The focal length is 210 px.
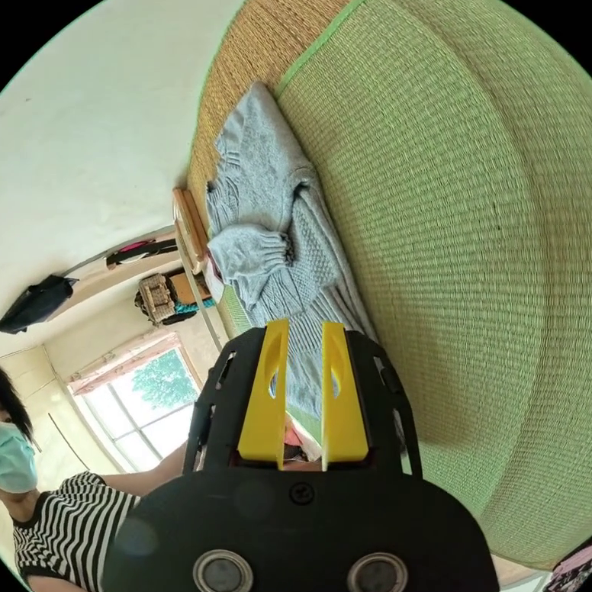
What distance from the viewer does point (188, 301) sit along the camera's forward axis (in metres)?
2.556

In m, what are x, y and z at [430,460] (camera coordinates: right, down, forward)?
(0.203, 0.238, 0.219)

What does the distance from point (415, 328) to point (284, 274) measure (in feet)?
0.831

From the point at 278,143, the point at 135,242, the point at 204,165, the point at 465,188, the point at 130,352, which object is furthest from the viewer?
the point at 130,352

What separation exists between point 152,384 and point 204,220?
3472 mm

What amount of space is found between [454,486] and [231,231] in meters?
0.651

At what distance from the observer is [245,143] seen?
12.26 inches

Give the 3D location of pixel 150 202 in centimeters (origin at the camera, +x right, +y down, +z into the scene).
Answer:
(-68.7, -46.6, 85.6)

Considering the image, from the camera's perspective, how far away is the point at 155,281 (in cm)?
225.9

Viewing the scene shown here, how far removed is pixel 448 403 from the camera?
184 millimetres

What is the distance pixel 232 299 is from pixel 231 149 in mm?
608

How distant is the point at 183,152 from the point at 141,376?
11.807ft

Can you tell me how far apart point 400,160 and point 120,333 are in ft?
12.207

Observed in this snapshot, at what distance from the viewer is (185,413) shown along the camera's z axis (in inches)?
128.22

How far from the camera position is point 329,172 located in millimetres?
238

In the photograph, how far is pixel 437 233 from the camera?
0.159 metres

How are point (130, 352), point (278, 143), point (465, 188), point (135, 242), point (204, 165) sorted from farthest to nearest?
point (130, 352), point (135, 242), point (204, 165), point (278, 143), point (465, 188)

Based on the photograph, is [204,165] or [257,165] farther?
[204,165]

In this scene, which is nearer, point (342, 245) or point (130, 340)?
point (342, 245)

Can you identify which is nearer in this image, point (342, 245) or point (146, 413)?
point (342, 245)

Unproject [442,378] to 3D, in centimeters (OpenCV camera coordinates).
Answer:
(16.0, 8.5, 18.8)

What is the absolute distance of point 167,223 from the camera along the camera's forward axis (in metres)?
1.195

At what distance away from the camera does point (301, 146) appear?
0.255 meters
